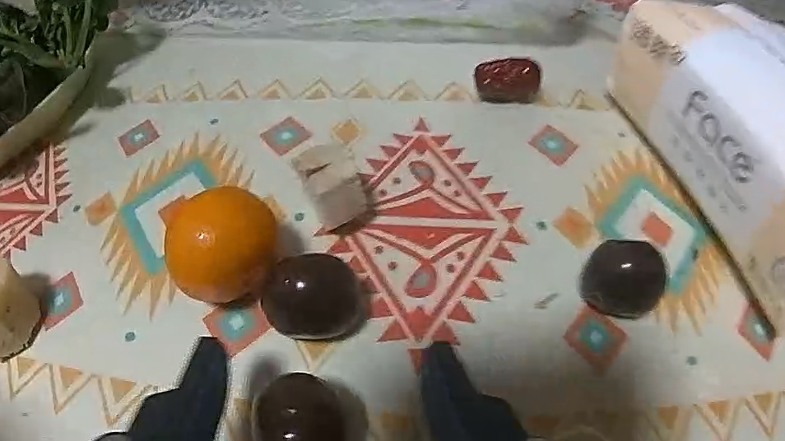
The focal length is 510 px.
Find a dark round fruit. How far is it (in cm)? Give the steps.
Location: (301, 435)
Opposite edges: (253, 427), (346, 427)
Size in the image = 346 - 253 = 93 px
Real size ≈ 2.2 cm
Distance from the camera = focal length · real size / size in the image = 510 · 2.2 / 93 = 12.1 cm
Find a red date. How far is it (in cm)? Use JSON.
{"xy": [508, 79], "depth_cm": 20.1}
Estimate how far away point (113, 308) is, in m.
0.163
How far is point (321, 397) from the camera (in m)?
0.116
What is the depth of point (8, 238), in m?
0.190
